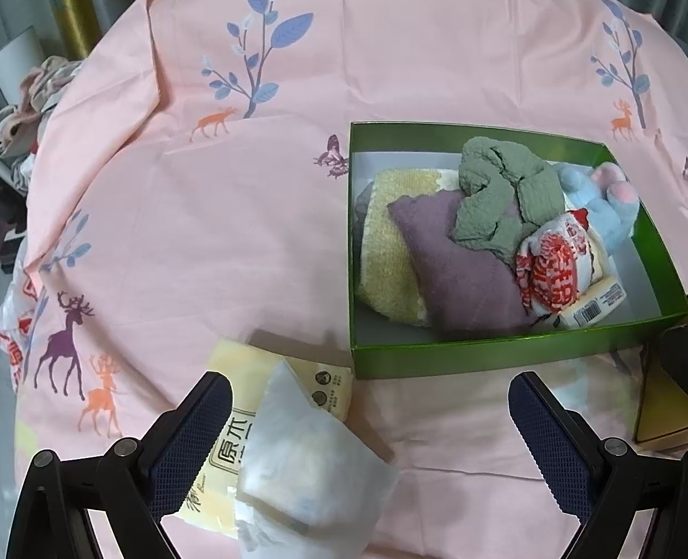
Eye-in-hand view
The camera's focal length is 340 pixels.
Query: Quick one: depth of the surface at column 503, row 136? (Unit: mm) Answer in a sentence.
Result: Looking through the camera, the surface at column 503, row 136 is about 269 millimeters away.
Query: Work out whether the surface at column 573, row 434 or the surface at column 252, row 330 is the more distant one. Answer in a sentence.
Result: Seen from the camera, of the surface at column 573, row 434 and the surface at column 252, row 330 the further one is the surface at column 252, row 330.
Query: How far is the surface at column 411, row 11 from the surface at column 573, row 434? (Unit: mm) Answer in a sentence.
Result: The Euclidean distance from the surface at column 411, row 11 to the surface at column 573, row 434 measures 482 millimeters.
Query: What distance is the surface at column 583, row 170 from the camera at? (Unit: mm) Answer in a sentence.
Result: Relative to the camera, the surface at column 583, row 170 sits at a depth of 288 millimeters.
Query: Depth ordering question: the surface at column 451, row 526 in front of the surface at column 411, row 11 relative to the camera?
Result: yes
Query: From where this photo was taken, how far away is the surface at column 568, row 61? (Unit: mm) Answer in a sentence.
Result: The surface at column 568, row 61 has a depth from the camera of 351 millimeters.
